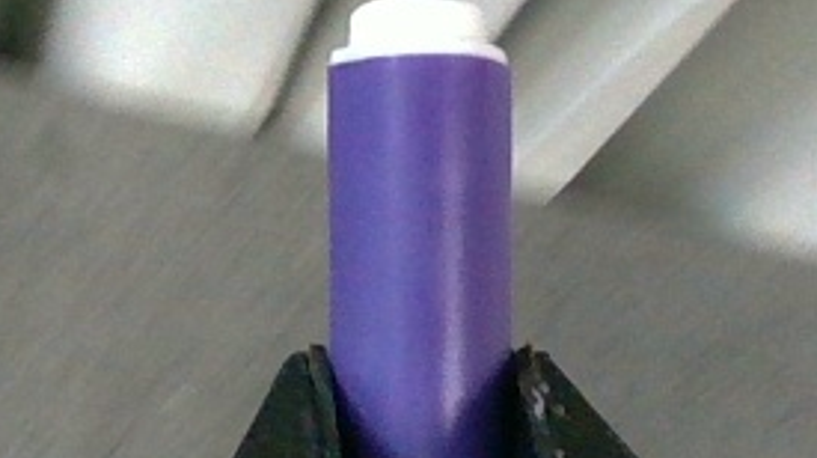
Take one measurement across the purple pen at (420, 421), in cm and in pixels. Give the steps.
True size ≈ 1.2 cm
Endpoints: (342, 419), (499, 424)
Size in the image = √((499 − 342)² + (424 − 419)²) = 157 px
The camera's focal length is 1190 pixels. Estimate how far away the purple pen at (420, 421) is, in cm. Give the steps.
Depth = focal length × true size ÷ size in the image = 1190 × 1.2 ÷ 157 = 9.1 cm
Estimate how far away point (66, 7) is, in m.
0.38
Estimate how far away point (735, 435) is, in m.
0.38
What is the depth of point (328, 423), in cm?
8.6
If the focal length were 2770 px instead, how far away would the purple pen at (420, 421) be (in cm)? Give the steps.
Depth = focal length × true size ÷ size in the image = 2770 × 1.2 ÷ 157 = 21.2 cm
